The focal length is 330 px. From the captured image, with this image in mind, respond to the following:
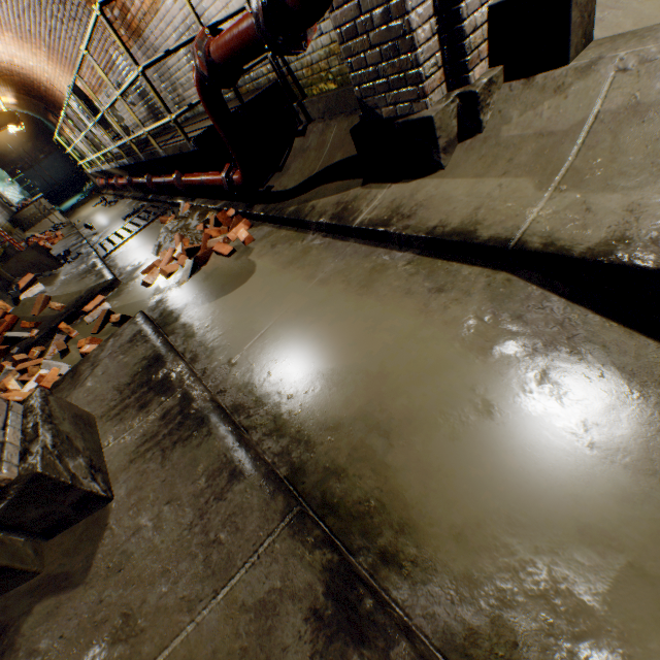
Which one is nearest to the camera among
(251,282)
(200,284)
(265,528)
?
(265,528)

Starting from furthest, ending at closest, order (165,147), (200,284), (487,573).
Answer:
(165,147) > (200,284) > (487,573)

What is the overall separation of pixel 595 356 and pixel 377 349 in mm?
997

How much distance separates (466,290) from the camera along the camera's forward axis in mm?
1879

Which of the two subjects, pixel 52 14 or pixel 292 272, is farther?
pixel 52 14

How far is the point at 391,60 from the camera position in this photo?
89.8 inches

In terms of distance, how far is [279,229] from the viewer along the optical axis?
11.7ft

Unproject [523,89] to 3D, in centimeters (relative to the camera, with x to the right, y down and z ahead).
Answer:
(132, -164, 225)

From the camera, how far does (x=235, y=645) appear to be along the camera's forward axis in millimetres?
1085

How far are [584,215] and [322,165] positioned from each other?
2708 mm

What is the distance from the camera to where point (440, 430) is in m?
1.47

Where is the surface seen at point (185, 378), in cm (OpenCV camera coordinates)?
(-99, 33, 225)

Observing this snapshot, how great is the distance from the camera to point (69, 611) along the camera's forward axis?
4.24 ft

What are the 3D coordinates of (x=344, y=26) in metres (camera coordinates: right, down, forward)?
(0.11, -2.15, 2.33)

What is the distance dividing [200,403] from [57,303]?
408 centimetres

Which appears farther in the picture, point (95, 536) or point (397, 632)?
point (95, 536)

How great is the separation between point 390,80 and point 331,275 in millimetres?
1462

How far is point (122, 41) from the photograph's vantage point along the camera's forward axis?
323 centimetres

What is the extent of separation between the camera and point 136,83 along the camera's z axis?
711 centimetres

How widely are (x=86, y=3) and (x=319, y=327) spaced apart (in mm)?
7475

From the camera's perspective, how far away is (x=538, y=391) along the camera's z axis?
145 cm

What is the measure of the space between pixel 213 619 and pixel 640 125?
9.84 ft

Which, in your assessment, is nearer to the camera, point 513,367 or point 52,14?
point 513,367
